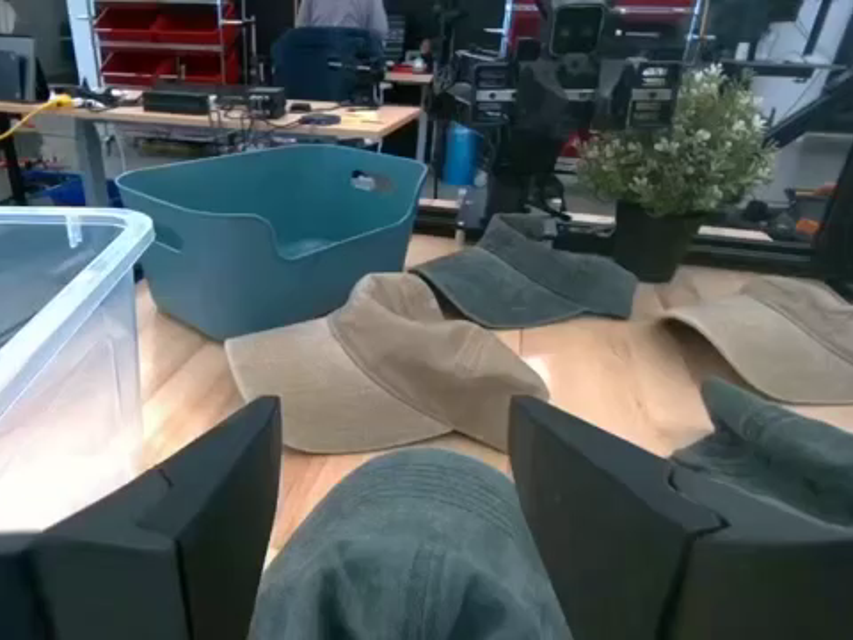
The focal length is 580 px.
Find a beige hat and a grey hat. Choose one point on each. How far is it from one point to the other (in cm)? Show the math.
Beige hat: at (390, 376), depth ≈ 37.5 cm
Grey hat: at (809, 468), depth ≈ 31.4 cm
Difference across the image ≈ 23.2 cm
Depth difference = 37.5 - 31.4 = 6.1 cm
Straight-line distance = sqrt(difference across the image^2 + depth difference^2) = sqrt(23.2^2 + 6.1^2) = 24.0 cm
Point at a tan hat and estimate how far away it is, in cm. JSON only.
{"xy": [816, 349], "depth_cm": 44.0}
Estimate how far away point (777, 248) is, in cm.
68.8
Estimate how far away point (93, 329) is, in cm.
26.5
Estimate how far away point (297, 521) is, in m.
0.314
